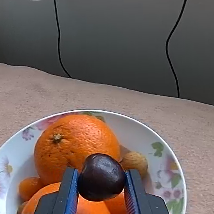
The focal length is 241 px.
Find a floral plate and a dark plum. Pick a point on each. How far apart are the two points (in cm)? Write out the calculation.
Floral plate: at (169, 173), depth ≈ 19.1 cm
Dark plum: at (101, 176), depth ≈ 11.1 cm
Gap in the image plane ≈ 6.2 cm
Depth gap = 19.1 − 11.1 = 8.0 cm
Total distance = √(gap in the image plane² + depth gap²) = √(6.2² + 8.0²) = 10.1 cm
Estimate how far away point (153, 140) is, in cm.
21.6
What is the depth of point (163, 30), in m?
0.375
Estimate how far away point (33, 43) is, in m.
0.522
